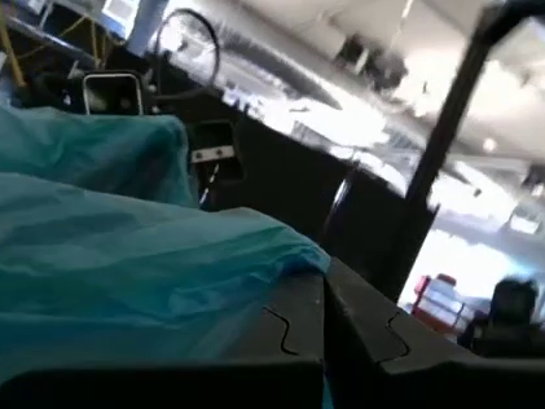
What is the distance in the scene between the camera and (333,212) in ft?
8.824

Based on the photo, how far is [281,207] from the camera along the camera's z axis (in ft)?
8.363

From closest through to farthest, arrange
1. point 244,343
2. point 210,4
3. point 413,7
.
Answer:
point 244,343 → point 413,7 → point 210,4

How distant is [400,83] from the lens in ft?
11.999

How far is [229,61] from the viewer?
392.0 centimetres

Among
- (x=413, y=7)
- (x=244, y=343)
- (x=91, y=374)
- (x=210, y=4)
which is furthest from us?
(x=210, y=4)

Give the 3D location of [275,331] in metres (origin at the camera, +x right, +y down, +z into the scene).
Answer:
(0.000, 0.020, 0.065)

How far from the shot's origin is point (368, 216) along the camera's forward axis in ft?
9.061

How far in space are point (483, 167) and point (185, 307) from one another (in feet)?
14.393

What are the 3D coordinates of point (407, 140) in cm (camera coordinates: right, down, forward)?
(123.5, -58.7, 380.6)

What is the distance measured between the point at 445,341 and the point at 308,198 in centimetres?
256.8

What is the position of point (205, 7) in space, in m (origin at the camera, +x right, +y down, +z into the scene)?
(-0.595, -1.749, 3.708)

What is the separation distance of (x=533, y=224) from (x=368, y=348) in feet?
14.970

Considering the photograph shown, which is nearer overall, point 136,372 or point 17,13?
point 136,372

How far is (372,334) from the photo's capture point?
0.214ft

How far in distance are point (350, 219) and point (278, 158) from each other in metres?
0.629

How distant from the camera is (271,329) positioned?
6.6cm

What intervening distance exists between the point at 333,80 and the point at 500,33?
3.043 metres

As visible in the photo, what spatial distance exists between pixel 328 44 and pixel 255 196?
81.93 inches

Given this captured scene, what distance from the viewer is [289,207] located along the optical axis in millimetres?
2569

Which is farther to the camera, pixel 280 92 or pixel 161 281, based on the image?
pixel 280 92

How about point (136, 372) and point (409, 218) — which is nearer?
point (136, 372)

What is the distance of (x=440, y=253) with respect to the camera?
3.791 m
